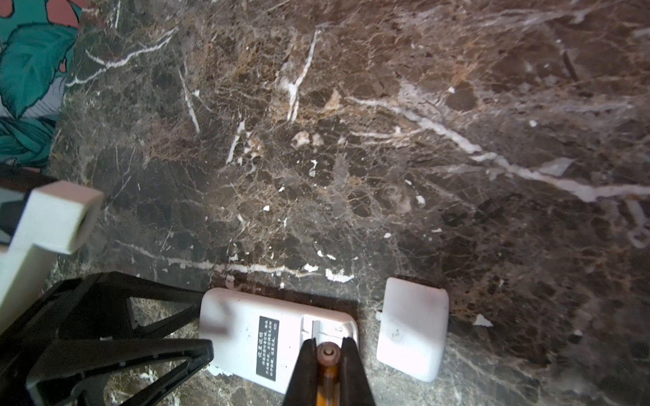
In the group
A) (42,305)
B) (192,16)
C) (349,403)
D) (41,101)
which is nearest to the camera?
(349,403)

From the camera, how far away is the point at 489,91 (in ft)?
0.460

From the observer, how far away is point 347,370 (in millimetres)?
70

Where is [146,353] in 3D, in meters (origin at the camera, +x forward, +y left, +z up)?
(0.132, 0.101, -0.080)

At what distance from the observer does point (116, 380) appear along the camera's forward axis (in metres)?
0.259

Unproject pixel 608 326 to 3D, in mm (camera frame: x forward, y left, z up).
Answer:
(106, -130, -53)

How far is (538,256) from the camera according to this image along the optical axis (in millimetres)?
120

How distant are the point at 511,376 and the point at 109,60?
541 mm

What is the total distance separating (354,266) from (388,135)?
0.086m

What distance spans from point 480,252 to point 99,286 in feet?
0.849

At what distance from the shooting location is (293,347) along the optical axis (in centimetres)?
15.3

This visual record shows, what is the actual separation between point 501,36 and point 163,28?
35.3 cm

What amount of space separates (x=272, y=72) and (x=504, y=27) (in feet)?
0.546

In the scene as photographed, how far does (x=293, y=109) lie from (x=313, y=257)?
0.371ft

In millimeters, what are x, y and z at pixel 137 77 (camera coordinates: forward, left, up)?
(315, 240, 150)

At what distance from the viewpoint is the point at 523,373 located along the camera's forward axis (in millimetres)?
116

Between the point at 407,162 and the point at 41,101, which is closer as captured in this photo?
the point at 407,162

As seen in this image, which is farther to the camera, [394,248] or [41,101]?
[41,101]

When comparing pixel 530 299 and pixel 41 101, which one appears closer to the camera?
pixel 530 299

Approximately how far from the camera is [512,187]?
129 mm

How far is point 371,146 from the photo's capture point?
16.6 cm

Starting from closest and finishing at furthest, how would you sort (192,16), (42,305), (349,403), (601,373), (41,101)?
1. (349,403)
2. (601,373)
3. (42,305)
4. (192,16)
5. (41,101)

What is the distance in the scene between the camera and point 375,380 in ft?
0.477
